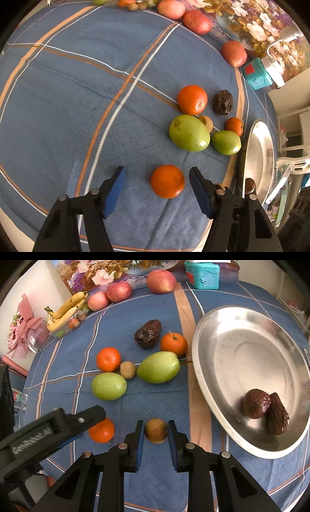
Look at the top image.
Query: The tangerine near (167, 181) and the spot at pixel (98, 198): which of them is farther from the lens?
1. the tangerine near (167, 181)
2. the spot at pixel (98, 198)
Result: 1
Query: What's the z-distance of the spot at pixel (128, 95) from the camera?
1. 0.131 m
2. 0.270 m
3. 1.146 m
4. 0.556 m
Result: 1
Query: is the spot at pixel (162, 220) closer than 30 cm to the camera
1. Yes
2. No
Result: 1
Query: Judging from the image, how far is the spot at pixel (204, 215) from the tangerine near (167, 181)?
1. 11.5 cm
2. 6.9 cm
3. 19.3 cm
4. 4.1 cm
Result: 1
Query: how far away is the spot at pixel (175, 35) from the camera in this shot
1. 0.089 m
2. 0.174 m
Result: 2
